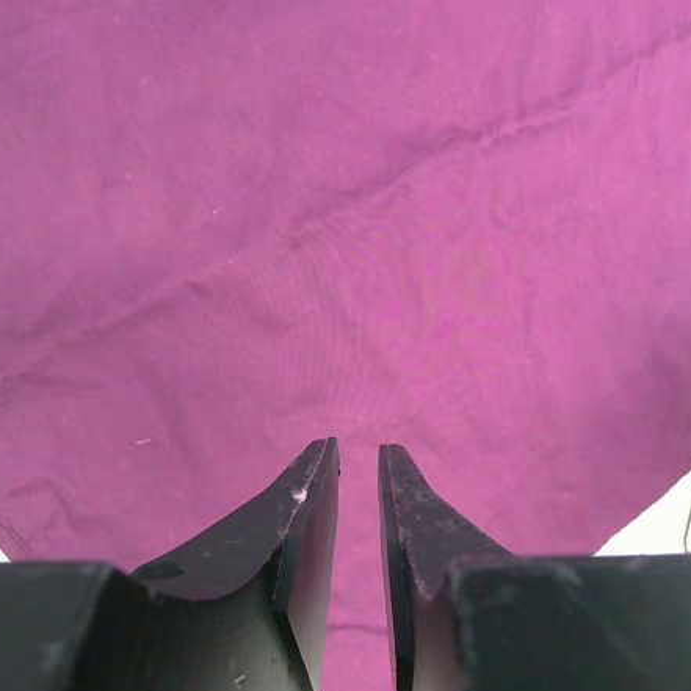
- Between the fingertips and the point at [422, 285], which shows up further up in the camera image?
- The point at [422, 285].
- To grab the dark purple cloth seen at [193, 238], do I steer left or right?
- Left.
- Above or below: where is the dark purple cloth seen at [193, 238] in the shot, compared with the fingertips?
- Above.
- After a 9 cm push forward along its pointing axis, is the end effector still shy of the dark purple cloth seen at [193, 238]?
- Yes.
